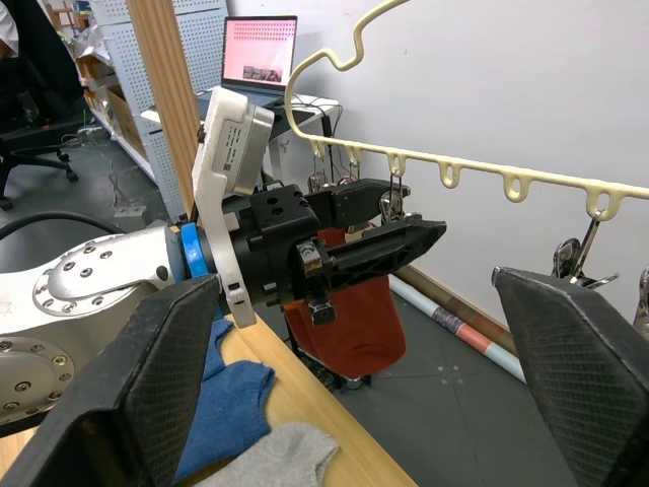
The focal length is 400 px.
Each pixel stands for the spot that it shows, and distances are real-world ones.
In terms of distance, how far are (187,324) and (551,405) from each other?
0.077 meters

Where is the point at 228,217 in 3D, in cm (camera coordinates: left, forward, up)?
(4.5, 18.7, 1.2)

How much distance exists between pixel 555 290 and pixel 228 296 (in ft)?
0.443

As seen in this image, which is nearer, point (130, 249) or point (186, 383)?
point (186, 383)

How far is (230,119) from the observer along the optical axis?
6.18 inches

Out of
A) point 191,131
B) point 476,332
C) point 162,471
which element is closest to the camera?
point 162,471

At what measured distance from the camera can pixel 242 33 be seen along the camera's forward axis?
1.326 meters

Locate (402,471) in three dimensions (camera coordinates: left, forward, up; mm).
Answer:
(-63, 322, -187)

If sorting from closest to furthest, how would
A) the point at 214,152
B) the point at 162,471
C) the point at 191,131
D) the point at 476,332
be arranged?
the point at 162,471
the point at 214,152
the point at 191,131
the point at 476,332

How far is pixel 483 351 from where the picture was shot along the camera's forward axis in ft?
3.833

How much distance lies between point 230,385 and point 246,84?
1209 mm

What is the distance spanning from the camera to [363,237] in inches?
7.81

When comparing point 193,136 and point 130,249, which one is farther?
point 193,136

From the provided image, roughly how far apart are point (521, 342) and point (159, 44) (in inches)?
18.99

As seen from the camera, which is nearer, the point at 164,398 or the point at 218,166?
the point at 164,398

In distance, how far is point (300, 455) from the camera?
0.335 metres

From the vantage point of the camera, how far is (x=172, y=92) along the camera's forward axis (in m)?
0.465

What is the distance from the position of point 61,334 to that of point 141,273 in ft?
0.129

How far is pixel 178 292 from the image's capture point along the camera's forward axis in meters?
0.085

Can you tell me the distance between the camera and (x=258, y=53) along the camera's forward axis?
4.278 feet

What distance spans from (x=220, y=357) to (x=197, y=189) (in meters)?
0.280

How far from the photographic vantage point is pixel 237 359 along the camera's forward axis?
0.415m

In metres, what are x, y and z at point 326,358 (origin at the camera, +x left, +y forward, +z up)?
(0.000, 0.301, -0.088)
